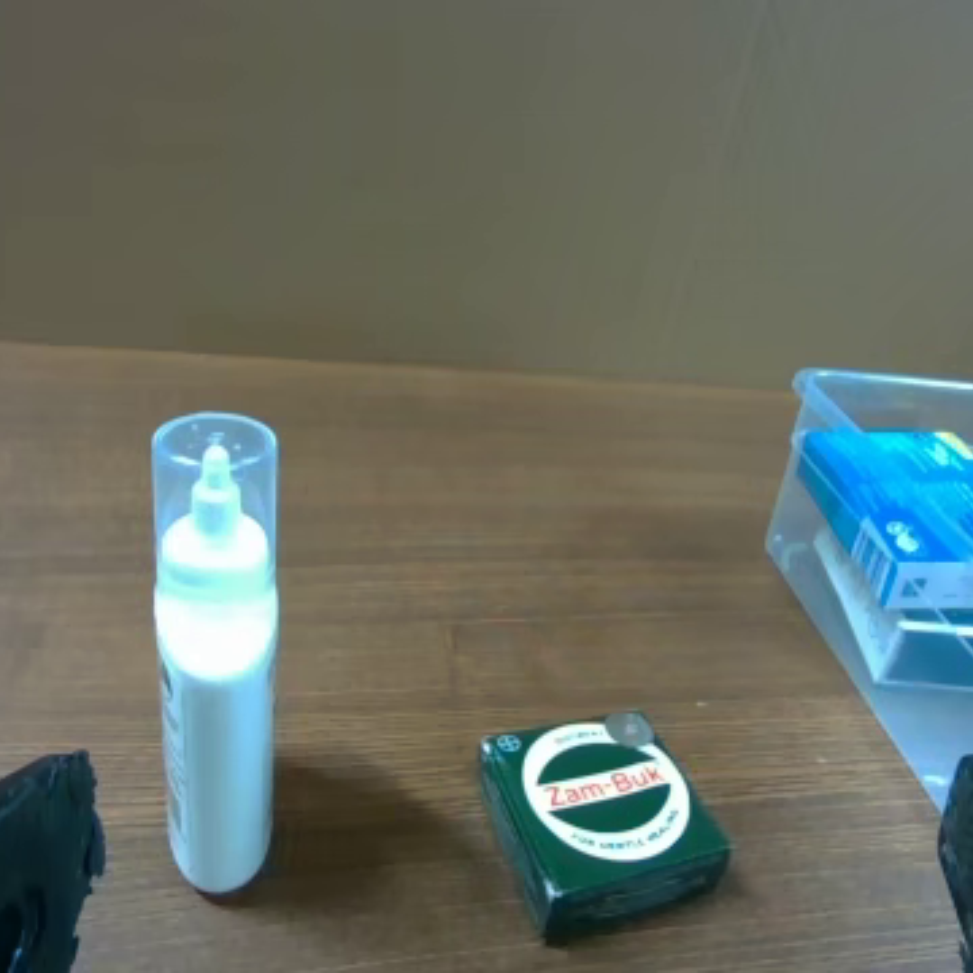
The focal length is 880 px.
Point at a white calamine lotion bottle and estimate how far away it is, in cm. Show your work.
Position in the image: (214, 450)
Opposite edges: (160, 654), (274, 654)
Span in the image = 274 - 160 = 114 px
True span ≈ 2.7 cm
Depth = focal length × true span / span in the image = 880 × 2.7 / 114 = 20.8 cm
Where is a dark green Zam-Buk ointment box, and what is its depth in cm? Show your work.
Position in the image: (606, 825)
Opposite edges: (569, 724), (640, 914)
Span in the image = √((640 - 569)² + (914 - 724)²) = 203 px
True span ≈ 6.3 cm
Depth = focal length × true span / span in the image = 880 × 6.3 / 203 = 27.3 cm
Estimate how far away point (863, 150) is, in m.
0.601
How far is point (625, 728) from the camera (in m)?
0.309
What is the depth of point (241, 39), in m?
0.499
